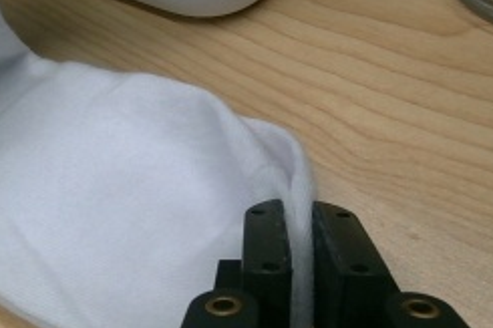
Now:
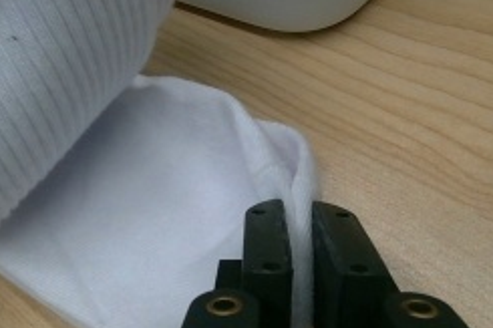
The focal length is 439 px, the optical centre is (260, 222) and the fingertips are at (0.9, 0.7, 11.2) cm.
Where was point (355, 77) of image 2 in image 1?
[256, 60]
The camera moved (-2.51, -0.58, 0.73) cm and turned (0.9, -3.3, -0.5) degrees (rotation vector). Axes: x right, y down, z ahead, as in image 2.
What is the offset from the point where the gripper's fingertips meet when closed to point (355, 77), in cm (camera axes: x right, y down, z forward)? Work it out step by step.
In image 1: (256, 60)
Lens distortion: small
Corrected for the turn = (256, 60) rotated by (-0.9, 3.3, 0.5) degrees = (283, 68)
Parallax in x = 283 - 355 = -72 px
Pixels from centre = 283 - 260 = 23 px
Depth = (focal length × move right - pixels from centre × move ahead) / parallax = (439 × (-2.51) - 23 × 0.73) / (-72) = (-1101.89 - 16.79) / (-72) = -1118.68 / (-72) = 15.5 cm
Right of the camera = (x - centre x) × depth / focal length = (355 - 260) × 15.5 / 439 = 3.4 cm
Down from the camera = (y - centre y) × depth / focal length = (77 - 222) × 15.5 / 439 = -5.1 cm
From the fingertips = (right, down, depth) - fingertips = (3.4, -5.1, 15.5) - (0.9, 0.7, 11.2) = (2.5, -5.8, 4.3) cm
Between the fingers? no
